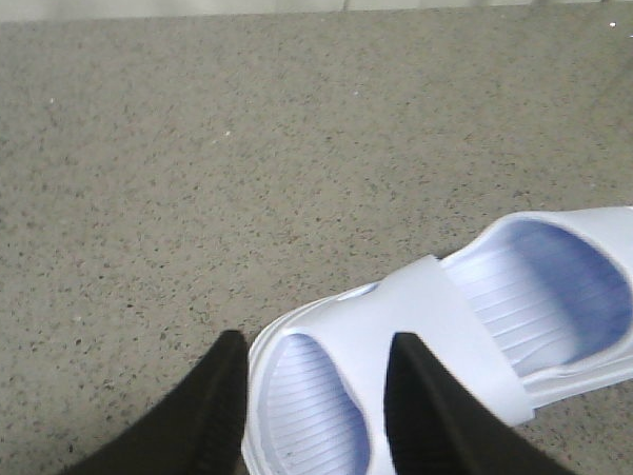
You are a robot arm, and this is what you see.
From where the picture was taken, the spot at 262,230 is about 33.0 centimeters away.
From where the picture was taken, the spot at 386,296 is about 26.3 centimeters away.
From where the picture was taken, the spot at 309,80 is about 43.0 centimeters away.
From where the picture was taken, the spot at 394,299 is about 26.0 centimeters away.
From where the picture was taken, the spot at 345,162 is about 38.4 centimeters away.
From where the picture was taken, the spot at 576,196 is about 42.3 centimeters away.
